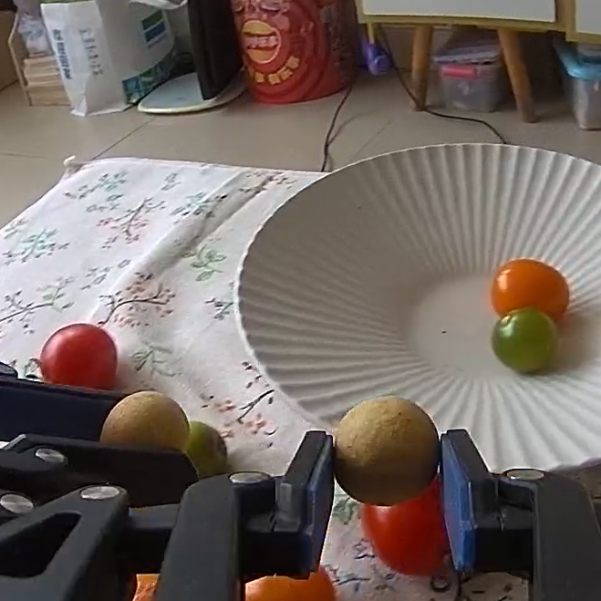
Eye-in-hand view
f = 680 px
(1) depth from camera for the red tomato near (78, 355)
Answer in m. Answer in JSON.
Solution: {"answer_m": 0.293}
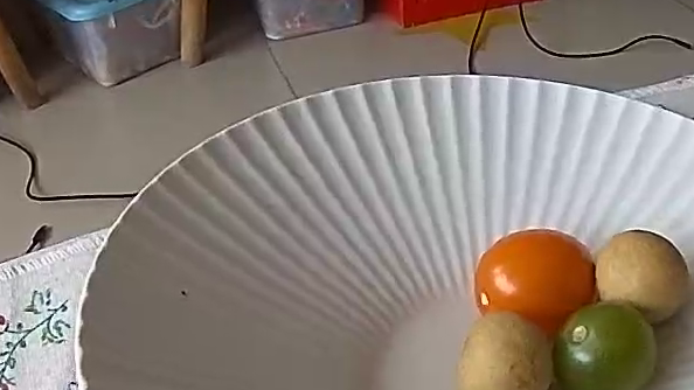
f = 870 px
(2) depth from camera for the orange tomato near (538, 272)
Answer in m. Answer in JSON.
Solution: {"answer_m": 0.229}
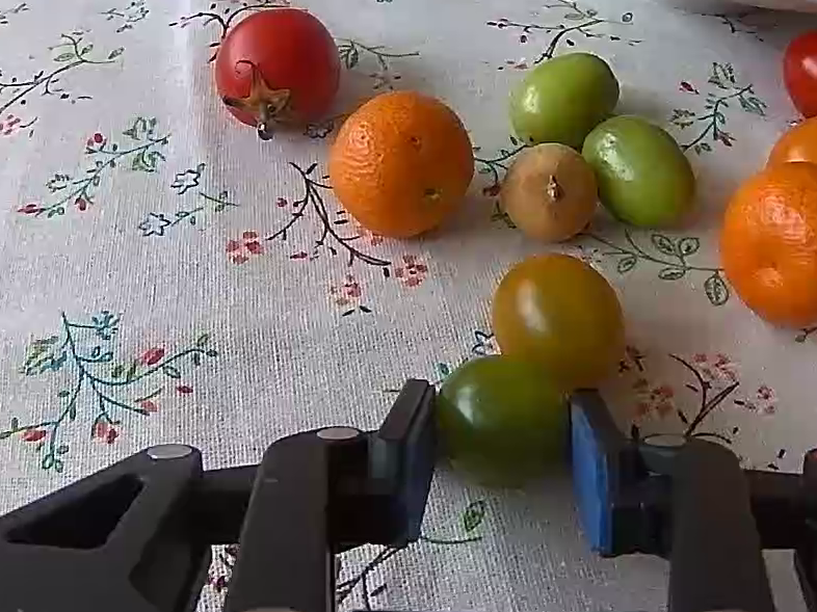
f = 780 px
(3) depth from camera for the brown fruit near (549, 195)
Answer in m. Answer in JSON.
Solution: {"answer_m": 0.192}
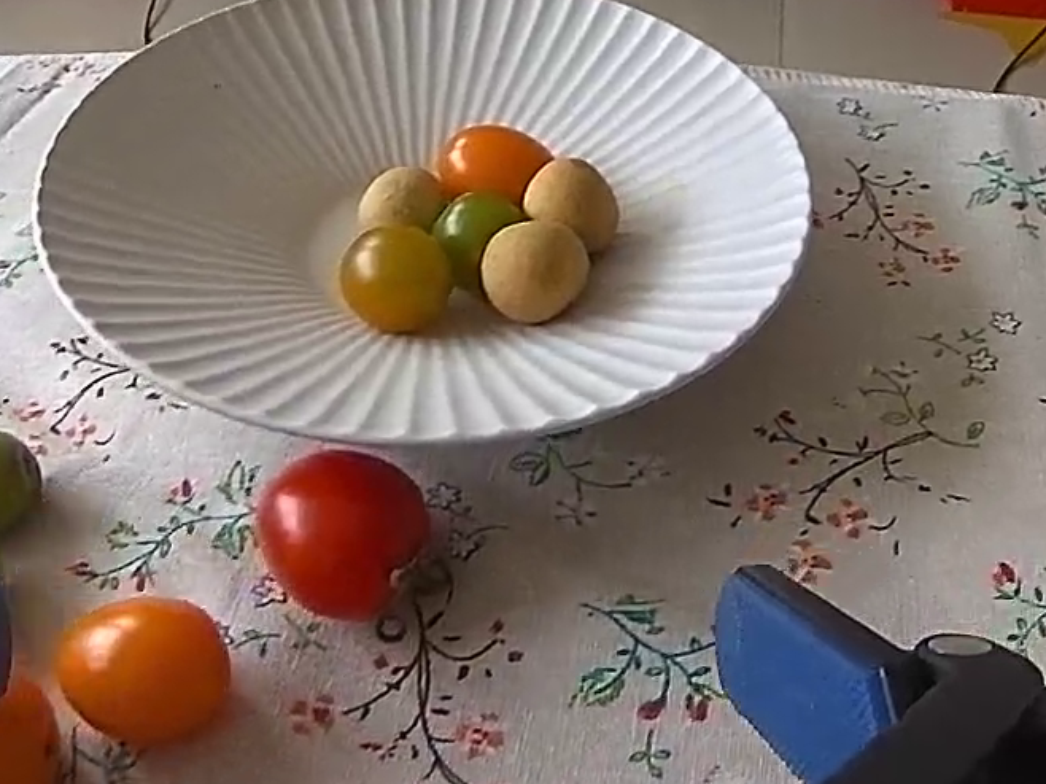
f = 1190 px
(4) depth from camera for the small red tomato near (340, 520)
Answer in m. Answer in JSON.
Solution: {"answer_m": 0.242}
